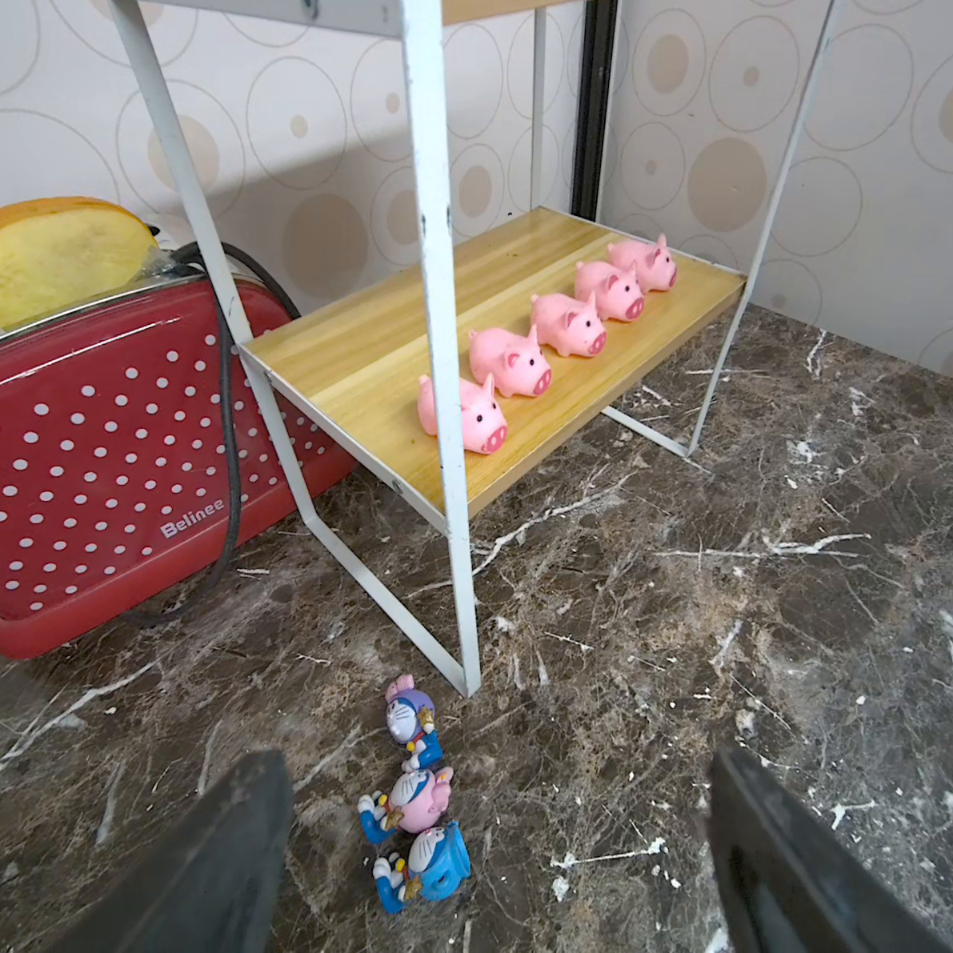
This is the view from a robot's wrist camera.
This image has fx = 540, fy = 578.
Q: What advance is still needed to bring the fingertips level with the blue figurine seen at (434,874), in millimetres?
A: About 89 mm, forward only.
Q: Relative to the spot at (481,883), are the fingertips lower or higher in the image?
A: In the image, the fingertips appear higher than the spot at (481,883).
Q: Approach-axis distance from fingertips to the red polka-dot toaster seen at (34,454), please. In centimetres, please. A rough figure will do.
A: That'd be 22 cm.
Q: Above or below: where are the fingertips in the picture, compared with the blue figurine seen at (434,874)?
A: In the picture, the fingertips are above the blue figurine seen at (434,874).
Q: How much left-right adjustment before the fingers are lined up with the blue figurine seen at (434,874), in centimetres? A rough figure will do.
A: 3 cm to the left.
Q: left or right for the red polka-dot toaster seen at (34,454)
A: I'd say left.
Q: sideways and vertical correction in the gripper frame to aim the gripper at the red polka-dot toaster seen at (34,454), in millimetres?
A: Shift 263 mm to the left and 42 mm down.
